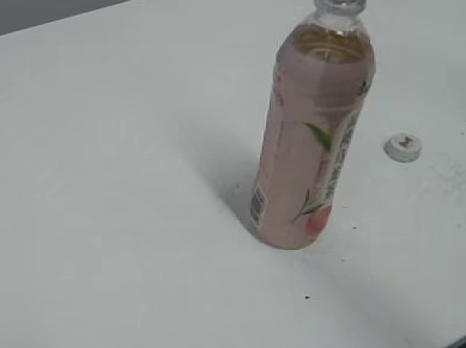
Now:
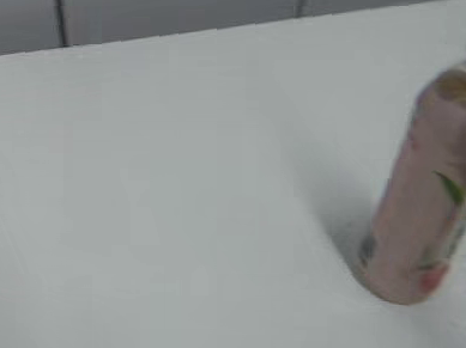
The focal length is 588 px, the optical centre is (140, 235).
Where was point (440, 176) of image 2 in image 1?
[308, 126]
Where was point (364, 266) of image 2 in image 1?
[256, 221]
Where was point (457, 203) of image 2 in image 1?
[326, 148]
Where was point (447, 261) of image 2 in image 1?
[328, 202]
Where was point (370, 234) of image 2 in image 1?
[257, 192]
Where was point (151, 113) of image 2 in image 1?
[28, 105]
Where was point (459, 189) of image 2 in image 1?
[327, 135]
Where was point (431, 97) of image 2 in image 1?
[290, 53]
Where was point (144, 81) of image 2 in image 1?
[15, 74]
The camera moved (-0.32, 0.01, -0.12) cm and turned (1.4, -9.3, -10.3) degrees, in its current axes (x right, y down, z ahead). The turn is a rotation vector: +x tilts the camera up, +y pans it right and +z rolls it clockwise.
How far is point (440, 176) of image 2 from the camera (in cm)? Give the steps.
Same point in image 1: (308, 126)
Lens distortion: small
Corrected for the turn = (308, 126) rotated by (-1.4, 9.3, 10.3) degrees = (433, 177)
Parallax in x = 433 - 440 = -7 px, too small to triangulate
Depth: about 35.7 cm
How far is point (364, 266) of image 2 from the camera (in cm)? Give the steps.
Same point in image 1: (256, 221)
Lens distortion: small
Corrected for the turn = (256, 221) rotated by (-1.4, 9.3, 10.3) degrees = (358, 266)
Parallax in x = 358 - 364 = -6 px, too small to triangulate
Depth: about 43.4 cm
